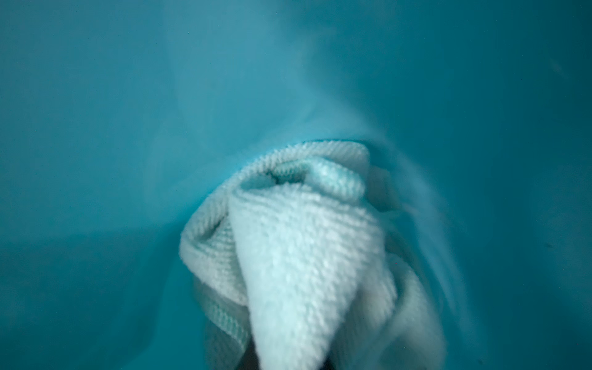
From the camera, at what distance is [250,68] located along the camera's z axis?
0.197 feet

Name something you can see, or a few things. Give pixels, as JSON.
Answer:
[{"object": "bunched white cloth", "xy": [304, 256]}]
